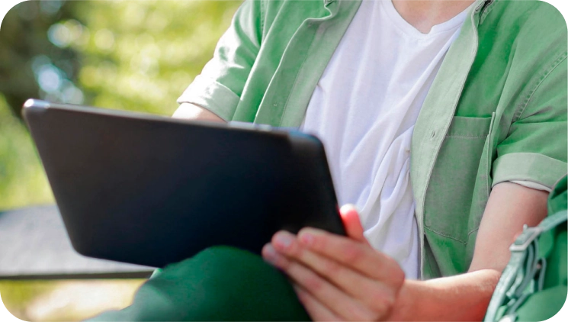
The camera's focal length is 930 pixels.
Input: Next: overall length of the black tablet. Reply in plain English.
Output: The true length of the black tablet, not its pixel size, is 24.2 centimetres.
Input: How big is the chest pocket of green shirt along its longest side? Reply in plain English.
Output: Tip to tip, the chest pocket of green shirt measures about 12.6 centimetres.
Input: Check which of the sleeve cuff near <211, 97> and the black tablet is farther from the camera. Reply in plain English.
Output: In this photo, of the sleeve cuff near <211, 97> and the black tablet, the more distant one is the sleeve cuff.
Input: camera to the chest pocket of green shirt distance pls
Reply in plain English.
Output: The camera sees the chest pocket of green shirt at a depth of 96.6 centimetres.
